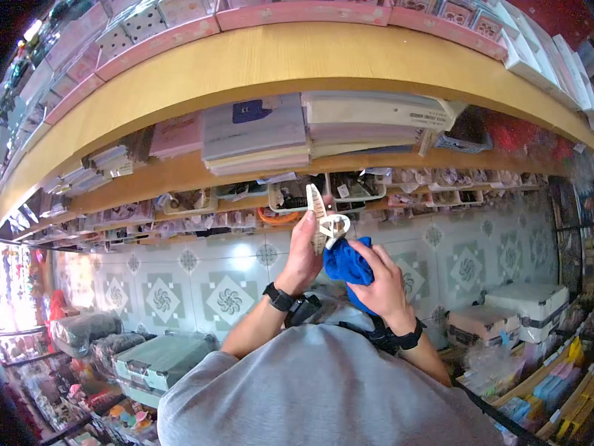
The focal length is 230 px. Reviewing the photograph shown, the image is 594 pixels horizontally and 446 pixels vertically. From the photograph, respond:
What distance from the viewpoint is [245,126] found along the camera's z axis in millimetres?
405

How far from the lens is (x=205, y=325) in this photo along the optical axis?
1363 mm

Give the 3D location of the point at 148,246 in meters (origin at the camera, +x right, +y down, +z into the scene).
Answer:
(-1.067, 0.154, 1.377)

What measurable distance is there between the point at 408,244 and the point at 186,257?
4.995 ft

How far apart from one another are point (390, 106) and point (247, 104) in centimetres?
26.9

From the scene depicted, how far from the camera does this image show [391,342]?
35.5 cm

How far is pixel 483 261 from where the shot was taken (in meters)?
1.25

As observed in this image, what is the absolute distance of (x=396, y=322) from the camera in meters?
0.34

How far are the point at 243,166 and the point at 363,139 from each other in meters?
0.25

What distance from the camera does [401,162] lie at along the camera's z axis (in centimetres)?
47.3

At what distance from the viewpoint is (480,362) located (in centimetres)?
72.0

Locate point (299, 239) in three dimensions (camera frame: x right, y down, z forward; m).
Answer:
(0.004, 0.027, 0.367)

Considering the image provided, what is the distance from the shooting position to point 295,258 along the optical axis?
37.7 cm

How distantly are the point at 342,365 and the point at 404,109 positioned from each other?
1.254 feet

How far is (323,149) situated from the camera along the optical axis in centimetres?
43.7

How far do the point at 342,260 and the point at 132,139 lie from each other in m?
0.53

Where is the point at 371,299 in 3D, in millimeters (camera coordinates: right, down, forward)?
(122, 127, 351)

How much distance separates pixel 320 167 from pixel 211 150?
0.23 meters
